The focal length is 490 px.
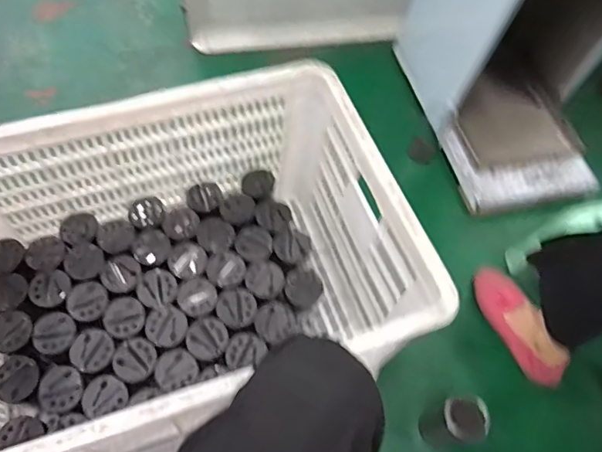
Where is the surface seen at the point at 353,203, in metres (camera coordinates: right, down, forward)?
(0.078, -0.035, 0.770)

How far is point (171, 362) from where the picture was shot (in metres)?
0.704

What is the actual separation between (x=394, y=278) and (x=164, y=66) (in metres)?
0.839

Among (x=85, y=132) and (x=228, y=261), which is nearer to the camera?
(x=85, y=132)

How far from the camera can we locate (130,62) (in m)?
1.177

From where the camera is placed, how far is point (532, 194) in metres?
1.076

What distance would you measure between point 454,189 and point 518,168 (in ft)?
0.451

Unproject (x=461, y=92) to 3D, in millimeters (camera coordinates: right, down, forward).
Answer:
(317, -268, 1010)

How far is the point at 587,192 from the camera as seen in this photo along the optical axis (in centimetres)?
109.5

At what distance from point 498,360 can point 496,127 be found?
20.20 inches

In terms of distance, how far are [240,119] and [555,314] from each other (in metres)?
0.607

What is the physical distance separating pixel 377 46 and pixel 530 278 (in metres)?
0.656

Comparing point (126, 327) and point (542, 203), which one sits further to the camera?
point (542, 203)

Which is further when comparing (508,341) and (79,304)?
(508,341)

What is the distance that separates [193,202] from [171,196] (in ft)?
0.189

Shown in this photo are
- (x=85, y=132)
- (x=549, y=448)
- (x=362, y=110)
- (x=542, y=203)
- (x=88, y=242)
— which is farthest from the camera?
(x=362, y=110)

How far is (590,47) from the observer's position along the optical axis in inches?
40.33

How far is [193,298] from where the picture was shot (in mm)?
758

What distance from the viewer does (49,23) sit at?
1165mm

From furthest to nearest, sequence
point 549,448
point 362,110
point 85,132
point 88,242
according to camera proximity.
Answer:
point 362,110, point 549,448, point 88,242, point 85,132

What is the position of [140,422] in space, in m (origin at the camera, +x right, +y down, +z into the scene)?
(-0.159, 0.193, 0.477)

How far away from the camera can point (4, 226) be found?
755mm

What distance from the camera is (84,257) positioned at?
75.9cm
